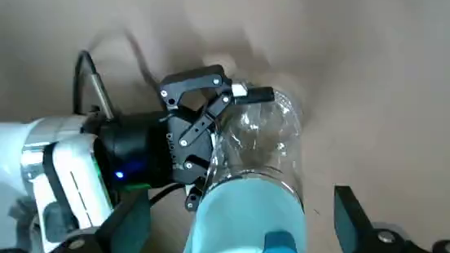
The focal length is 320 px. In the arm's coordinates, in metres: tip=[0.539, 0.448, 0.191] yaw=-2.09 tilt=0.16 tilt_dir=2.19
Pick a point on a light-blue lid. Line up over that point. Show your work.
Light-blue lid: at (244, 230)
Going straight down, the gripper lands at: (263, 100)
Offset right in the image ≈ 0.001 m
Offset up in the image ≈ -0.016 m
Image right, in the arm's axes = (cos(yaw), sin(yaw)) = (cos(-2.09), sin(-2.09)) = (-0.496, -0.868)
Image up, in the arm's axes = (-sin(yaw), cos(yaw)) = (0.868, -0.496)
Move = offset right × image right + offset up × image up = 0.001 × (-0.496, -0.868) + (-0.016) × (0.868, -0.496) = (-0.014, 0.007) m
New position = tip + move = (0.539, 0.448) + (-0.014, 0.007) = (0.525, 0.455) m
Distance to move = √((-0.014)² + 0.007²) = 0.016 m
Lined up already (within 0.02 m)? 0.016 < 0.02, so yes
